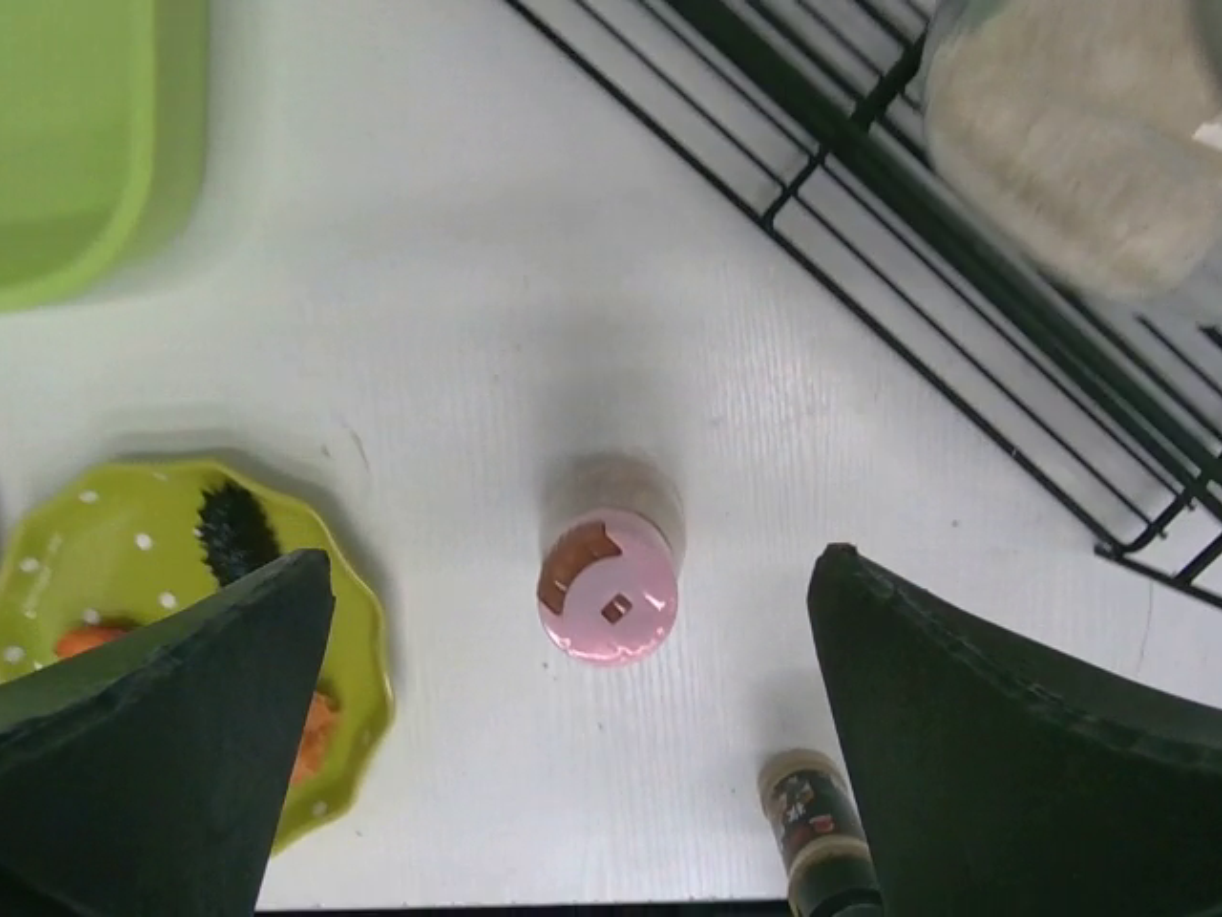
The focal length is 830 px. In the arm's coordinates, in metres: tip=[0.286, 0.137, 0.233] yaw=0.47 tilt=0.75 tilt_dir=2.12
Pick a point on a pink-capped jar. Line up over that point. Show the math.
Pink-capped jar: at (613, 530)
Spot straight below the gripper: (610, 441)
Gap right in the picture ≈ 0.004 m
Gap up in the picture ≈ -0.020 m
Picture right, in the arm's axes = (cos(yaw), sin(yaw)) = (cos(0.47), sin(0.47)) = (0.892, 0.453)
Picture up, in the arm's axes = (-sin(yaw), cos(yaw)) = (-0.453, 0.892)
Move = gap right × picture right + gap up × picture up = 0.004 × (0.892, 0.453) + (-0.020) × (-0.453, 0.892) = (0.013, -0.016) m
Target = tip + move = (0.286, 0.137) + (0.013, -0.016) = (0.299, 0.121) m
Length of the move = √(0.013² + (-0.016)²) = 0.021 m
Already lined up (within 0.02 m)? 0.021 ≥ 0.02, so no
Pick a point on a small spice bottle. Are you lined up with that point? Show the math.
Small spice bottle: at (810, 810)
Spot straight below the gripper: (610, 441)
Gap right in the picture ≈ 0.085 m
Gap up in the picture ≈ -0.149 m
Picture right, in the arm's axes = (cos(yaw), sin(yaw)) = (cos(0.47), sin(0.47)) = (0.892, 0.453)
Picture up, in the arm's axes = (-sin(yaw), cos(yaw)) = (-0.453, 0.892)
Move = gap right × picture right + gap up × picture up = 0.085 × (0.892, 0.453) + (-0.149) × (-0.453, 0.892) = (0.143, -0.094) m
Target = tip + move = (0.286, 0.137) + (0.143, -0.094) = (0.429, 0.043) m
Length of the move = √(0.143² + (-0.094)²) = 0.171 m
Lined up (within 0.02 m)? 0.171 ≥ 0.02, so no
